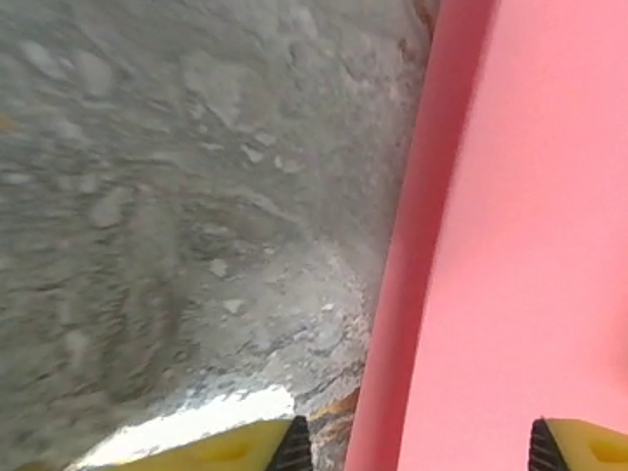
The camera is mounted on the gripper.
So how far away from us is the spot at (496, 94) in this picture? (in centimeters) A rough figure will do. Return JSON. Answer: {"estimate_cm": 12}
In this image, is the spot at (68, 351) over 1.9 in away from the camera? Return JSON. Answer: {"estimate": true}
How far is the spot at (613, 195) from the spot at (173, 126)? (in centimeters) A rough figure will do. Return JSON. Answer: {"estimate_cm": 9}
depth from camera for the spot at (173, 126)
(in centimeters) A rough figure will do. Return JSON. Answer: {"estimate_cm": 9}
